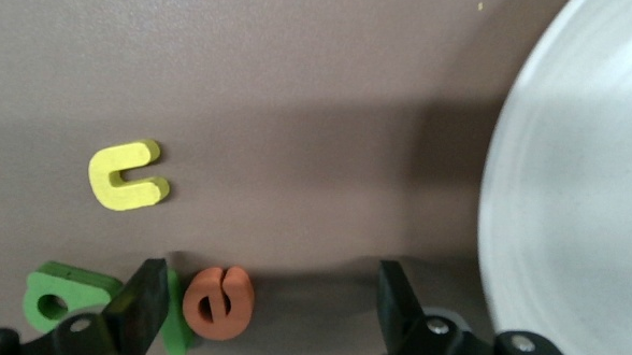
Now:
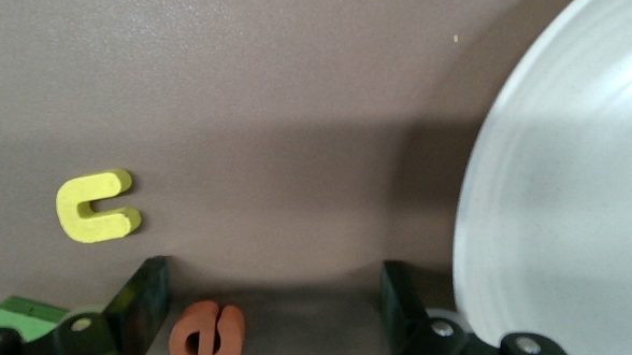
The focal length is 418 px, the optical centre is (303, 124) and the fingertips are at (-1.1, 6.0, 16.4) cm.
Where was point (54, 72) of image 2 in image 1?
[82, 45]
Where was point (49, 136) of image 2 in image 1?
[80, 107]
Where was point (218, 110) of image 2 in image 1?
[243, 80]
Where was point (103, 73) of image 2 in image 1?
[130, 45]
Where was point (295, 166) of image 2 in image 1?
[314, 141]
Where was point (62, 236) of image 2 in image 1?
[95, 204]
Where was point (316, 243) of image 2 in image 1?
[334, 219]
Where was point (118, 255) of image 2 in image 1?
[148, 223]
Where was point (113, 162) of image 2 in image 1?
[141, 133]
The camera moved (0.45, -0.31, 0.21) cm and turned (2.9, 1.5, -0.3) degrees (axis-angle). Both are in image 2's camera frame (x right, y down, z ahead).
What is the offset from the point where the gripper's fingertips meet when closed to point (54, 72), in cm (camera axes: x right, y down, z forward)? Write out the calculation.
In image 1: (82, 45)
Lens distortion: small
Corrected for the turn = (82, 45) rotated by (-2.9, -1.5, 0.3) degrees = (70, 65)
Disparity in x = 70 − 54 = 16 px
Pixels from centre = 70 − 303 = -233 px
Depth = (focal length × move right − pixels from centre × move ahead) / disparity = (418 × 0.45 − (-233) × 0.21) / 16 = (188.1 − (-48.93)) / 16 = 237.03 / 16 = 14.8 cm
Right of the camera = (x − centre x) × depth / focal length = (54 − 303) × 14.8 / 418 = -8.8 cm
Down from the camera = (y − centre y) × depth / focal length = (72 − 124) × 14.8 / 418 = -1.8 cm
Offset = (right, down, depth) − fingertips = (-8.8, -1.8, 14.8) − (-1.1, 6.0, 16.4) = (-7.7, -7.8, -1.6) cm
Would the fingertips close on that exact spot? no
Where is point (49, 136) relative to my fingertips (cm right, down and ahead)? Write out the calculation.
In image 1: (80, 107)
Lens distortion: small
Corrected for the turn = (80, 107) rotated by (-2.9, -1.5, 0.3) degrees = (66, 127)
Disparity in x = 66 − 49 = 17 px
Pixels from centre = 66 − 303 = -237 px
Depth = (focal length × move right − pixels from centre × move ahead) / disparity = (418 × 0.45 − (-237) × 0.21) / 17 = (188.1 − (-49.77)) / 17 = 237.87 / 17 = 14.0 cm
Right of the camera = (x − centre x) × depth / focal length = (49 − 303) × 14.0 / 418 = -8.5 cm
Down from the camera = (y − centre y) × depth / focal length = (136 − 124) × 14.0 / 418 = 0.4 cm
Offset = (right, down, depth) − fingertips = (-8.5, 0.4, 14.0) − (-1.1, 6.0, 16.4) = (-7.4, -5.6, -2.4) cm
Would the fingertips close on that exact spot? no
